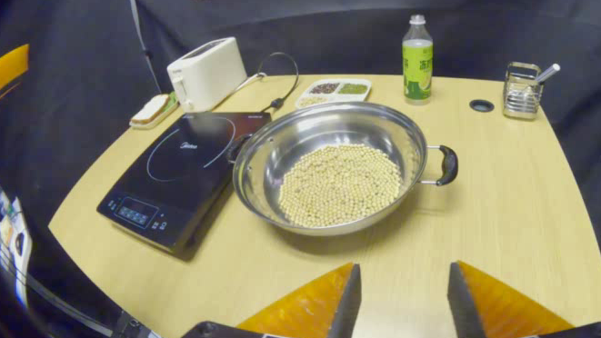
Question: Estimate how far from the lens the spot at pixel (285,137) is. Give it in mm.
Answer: 501 millimetres.

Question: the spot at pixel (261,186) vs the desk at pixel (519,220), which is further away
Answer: The spot at pixel (261,186).

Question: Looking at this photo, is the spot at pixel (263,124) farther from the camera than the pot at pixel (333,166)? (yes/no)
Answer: Yes.

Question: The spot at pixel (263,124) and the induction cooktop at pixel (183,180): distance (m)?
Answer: 0.19 metres.

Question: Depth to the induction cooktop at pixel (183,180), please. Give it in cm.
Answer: 48 centimetres.

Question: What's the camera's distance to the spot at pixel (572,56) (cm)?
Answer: 48 centimetres.

